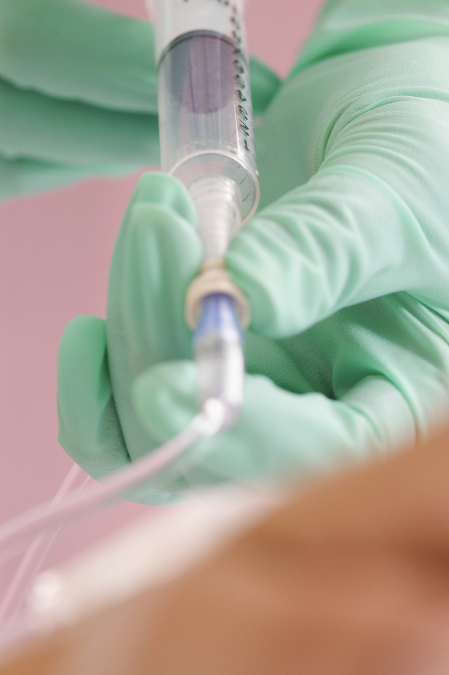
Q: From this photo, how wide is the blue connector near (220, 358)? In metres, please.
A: 0.009 metres
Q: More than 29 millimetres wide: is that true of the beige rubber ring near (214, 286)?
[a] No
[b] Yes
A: a
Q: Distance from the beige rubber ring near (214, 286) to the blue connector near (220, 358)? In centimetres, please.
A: 1.7 centimetres
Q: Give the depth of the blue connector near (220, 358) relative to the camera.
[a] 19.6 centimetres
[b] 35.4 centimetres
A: a
